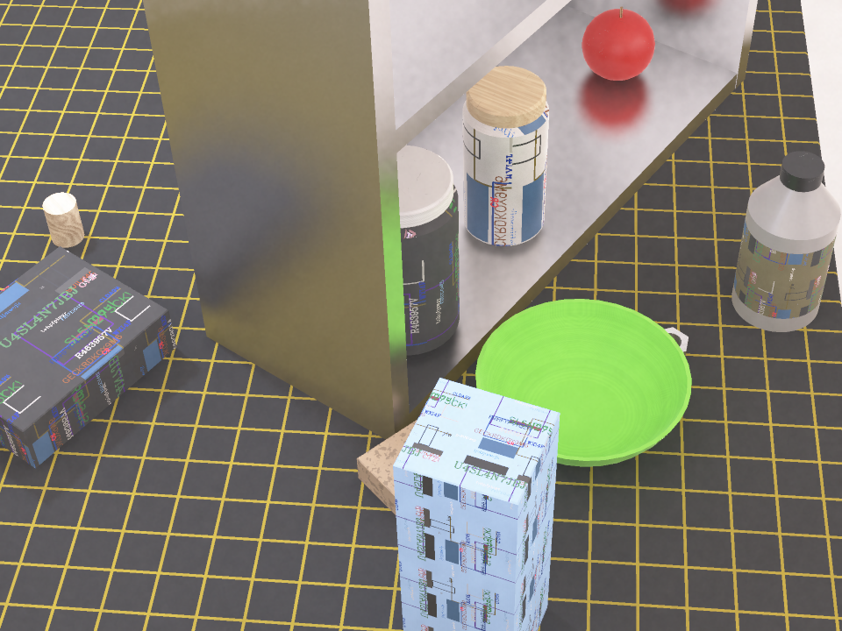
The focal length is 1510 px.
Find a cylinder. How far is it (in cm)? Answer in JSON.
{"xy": [63, 220], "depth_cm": 122.1}
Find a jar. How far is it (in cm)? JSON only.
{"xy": [505, 156], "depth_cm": 112.9}
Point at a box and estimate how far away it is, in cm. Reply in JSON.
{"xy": [475, 512], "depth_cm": 82.5}
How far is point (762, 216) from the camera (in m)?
1.097
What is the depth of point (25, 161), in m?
1.319
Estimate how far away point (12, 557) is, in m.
1.031
